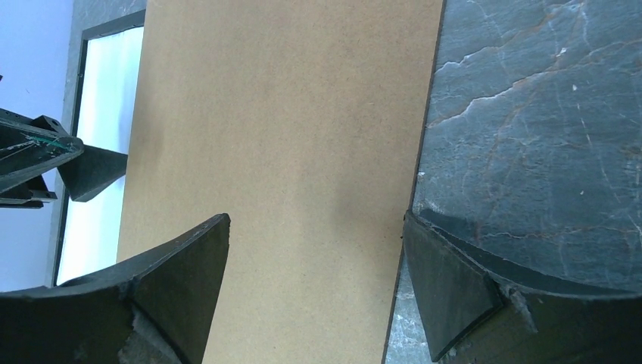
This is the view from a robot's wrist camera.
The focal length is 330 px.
depth of the point at x=188, y=27
[A] 28 cm [B] 61 cm
Answer: A
What's the z-distance of the point at x=515, y=26 from the camera?
[A] 3 cm [B] 2 cm [C] 13 cm [D] 7 cm
Answer: C
Find the distance between the point at x=238, y=18 and the camera.
[A] 24 cm [B] 16 cm
Answer: A
I'd like the distance from the camera to the point at x=16, y=202.
[A] 28 cm [B] 16 cm
Answer: A
